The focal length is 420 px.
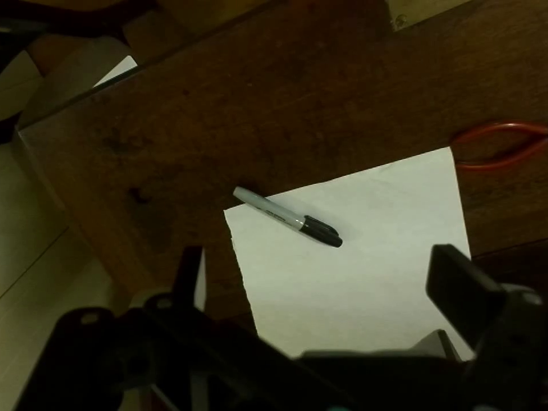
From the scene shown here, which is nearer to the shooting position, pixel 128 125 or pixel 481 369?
pixel 481 369

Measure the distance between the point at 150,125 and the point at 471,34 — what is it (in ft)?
1.041

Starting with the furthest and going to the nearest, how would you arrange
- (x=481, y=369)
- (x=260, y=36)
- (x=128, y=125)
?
1. (x=128, y=125)
2. (x=260, y=36)
3. (x=481, y=369)

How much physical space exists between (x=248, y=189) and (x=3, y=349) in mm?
587

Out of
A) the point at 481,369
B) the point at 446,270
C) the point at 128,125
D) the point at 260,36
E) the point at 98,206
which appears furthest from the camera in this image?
the point at 98,206

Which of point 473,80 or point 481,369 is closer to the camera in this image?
point 481,369

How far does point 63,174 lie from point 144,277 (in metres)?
0.170

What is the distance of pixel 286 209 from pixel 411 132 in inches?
5.96

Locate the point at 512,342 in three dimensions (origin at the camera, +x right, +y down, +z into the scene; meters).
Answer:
(0.051, 0.030, 0.095)

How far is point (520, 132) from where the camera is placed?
1.375 feet

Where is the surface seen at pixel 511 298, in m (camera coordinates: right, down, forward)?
(0.066, 0.026, 0.124)

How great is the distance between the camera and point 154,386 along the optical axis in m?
0.113

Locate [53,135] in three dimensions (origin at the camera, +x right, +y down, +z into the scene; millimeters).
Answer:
(-251, -80, 459)

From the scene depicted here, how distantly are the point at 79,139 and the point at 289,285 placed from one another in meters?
0.309

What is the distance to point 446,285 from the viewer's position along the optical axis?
0.503 feet

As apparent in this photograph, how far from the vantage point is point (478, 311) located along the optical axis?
5.30 inches

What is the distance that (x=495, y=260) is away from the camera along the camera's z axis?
19.32 inches

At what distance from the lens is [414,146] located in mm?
436

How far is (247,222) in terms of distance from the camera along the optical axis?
497mm

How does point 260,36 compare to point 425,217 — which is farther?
point 425,217

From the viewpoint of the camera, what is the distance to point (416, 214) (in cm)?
47.4

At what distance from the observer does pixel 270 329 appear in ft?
1.900

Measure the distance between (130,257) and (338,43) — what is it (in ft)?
1.181
